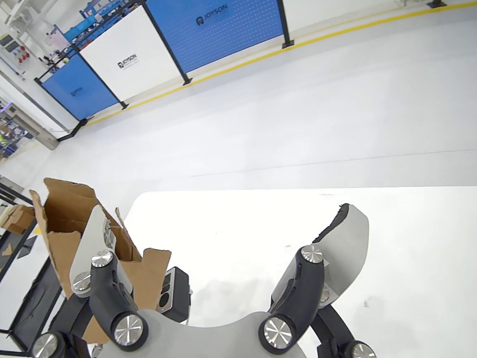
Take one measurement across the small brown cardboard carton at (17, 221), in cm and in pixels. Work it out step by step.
Actual size ~ 15.8 cm
Edge pixels: (11, 232), (26, 206)
Size in the image = sqrt((26 - 11)**2 + (232 - 206)**2) = 30 px
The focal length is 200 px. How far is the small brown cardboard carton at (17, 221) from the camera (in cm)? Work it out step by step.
Depth = focal length * actual size / size in the image = 200 * 15.8 / 30 = 105.3 cm
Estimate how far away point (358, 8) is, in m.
1.711
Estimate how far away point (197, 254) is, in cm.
52.2
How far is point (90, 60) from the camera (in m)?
2.849
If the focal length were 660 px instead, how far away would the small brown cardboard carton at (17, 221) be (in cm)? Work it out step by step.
Depth = focal length * actual size / size in the image = 660 * 15.8 / 30 = 347.6 cm
